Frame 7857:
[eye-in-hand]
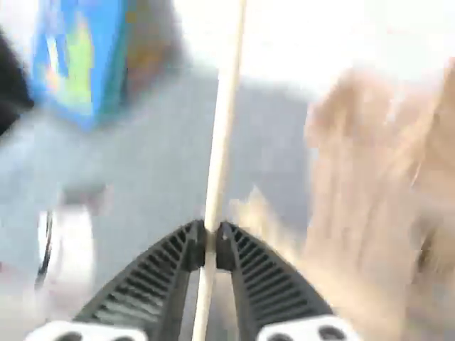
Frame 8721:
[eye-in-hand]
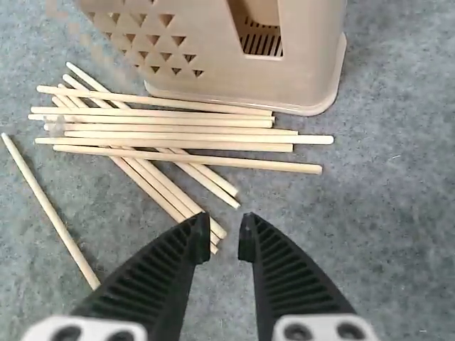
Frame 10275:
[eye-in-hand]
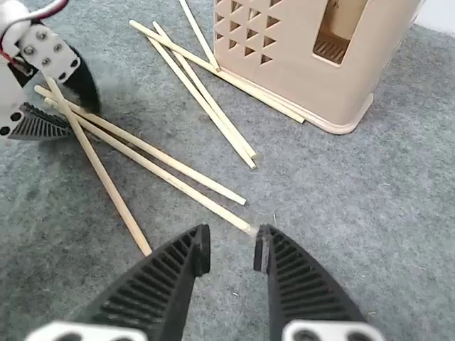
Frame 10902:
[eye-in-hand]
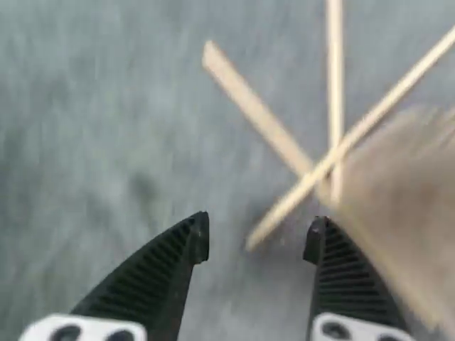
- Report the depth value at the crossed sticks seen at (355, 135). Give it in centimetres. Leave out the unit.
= 17.0
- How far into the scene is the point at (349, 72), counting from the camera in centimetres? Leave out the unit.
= 17.6
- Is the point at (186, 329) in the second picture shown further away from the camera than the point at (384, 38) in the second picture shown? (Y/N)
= N
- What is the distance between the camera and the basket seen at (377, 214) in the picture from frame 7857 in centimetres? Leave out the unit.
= 21.7
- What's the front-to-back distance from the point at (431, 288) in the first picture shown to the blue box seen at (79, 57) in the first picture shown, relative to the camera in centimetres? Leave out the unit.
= 29.0
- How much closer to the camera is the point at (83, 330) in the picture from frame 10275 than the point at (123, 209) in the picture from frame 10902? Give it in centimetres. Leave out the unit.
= 9.0
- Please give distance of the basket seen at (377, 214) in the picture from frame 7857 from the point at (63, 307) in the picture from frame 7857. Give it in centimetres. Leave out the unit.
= 33.0
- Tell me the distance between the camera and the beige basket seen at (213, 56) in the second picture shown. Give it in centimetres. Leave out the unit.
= 18.5
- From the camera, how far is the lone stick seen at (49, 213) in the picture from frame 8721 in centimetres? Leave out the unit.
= 23.9
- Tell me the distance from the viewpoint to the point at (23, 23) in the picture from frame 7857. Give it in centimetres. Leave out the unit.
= 67.1
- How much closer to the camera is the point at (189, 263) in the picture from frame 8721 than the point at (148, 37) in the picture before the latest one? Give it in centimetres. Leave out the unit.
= 20.5
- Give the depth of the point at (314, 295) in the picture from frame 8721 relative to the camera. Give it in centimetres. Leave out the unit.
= 9.1
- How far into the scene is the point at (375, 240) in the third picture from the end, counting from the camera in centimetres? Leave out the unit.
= 18.5
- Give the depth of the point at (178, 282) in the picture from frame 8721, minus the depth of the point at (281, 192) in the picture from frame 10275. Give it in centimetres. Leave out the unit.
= -12.9
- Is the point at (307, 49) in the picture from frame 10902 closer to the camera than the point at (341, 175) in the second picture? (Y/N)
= Y
